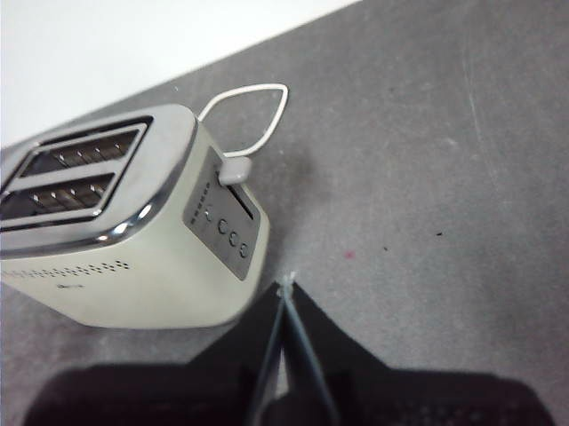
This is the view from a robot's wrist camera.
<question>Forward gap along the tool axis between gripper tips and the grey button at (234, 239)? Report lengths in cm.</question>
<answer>22.0 cm</answer>
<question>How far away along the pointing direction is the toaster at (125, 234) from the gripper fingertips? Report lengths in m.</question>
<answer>0.145 m</answer>
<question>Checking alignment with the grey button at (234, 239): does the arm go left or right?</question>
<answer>left</answer>
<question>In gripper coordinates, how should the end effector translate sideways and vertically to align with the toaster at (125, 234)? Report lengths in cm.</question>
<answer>left: 11.7 cm, down: 4.6 cm</answer>
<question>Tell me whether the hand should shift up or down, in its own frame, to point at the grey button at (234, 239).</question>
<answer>down</answer>
